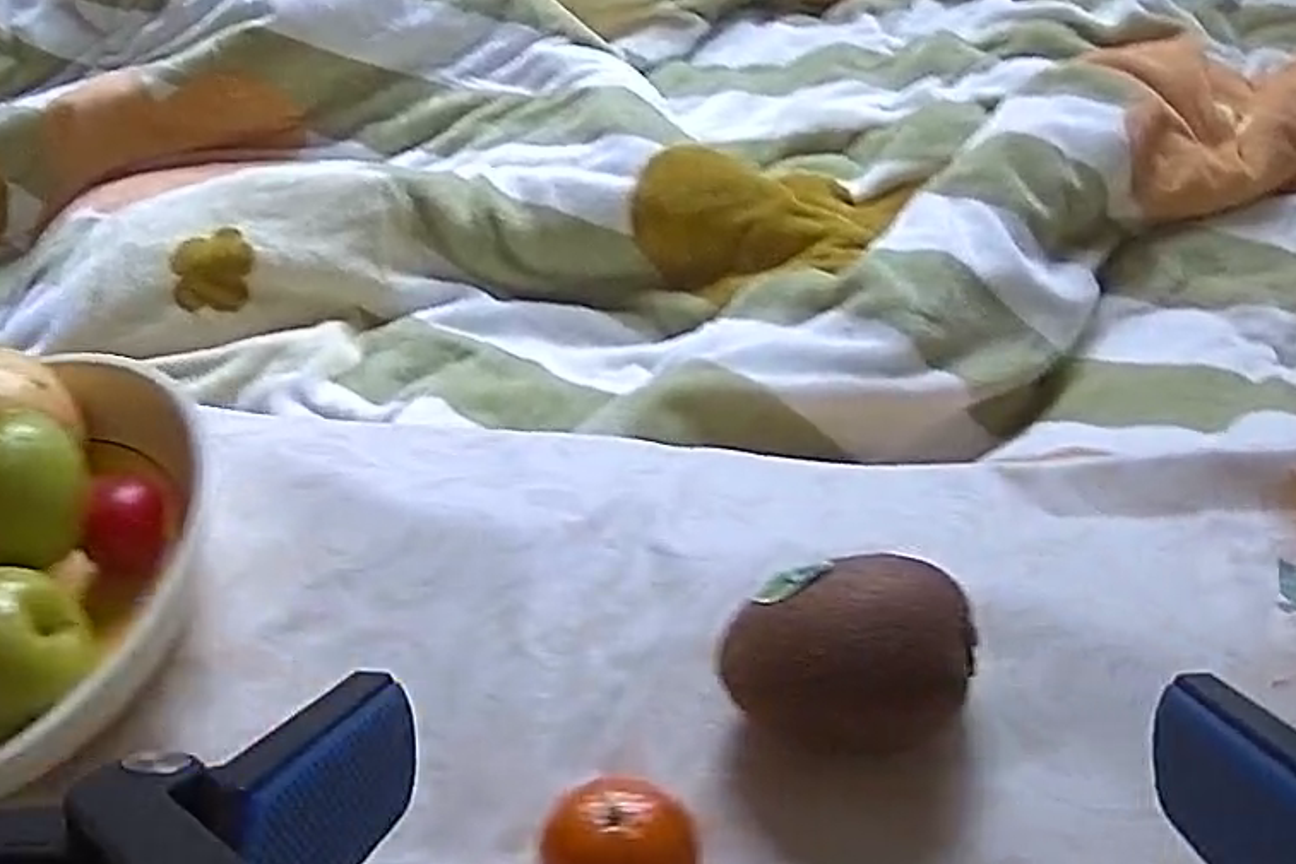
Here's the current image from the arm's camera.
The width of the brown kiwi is 6.2 cm.
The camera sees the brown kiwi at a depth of 29.3 cm.
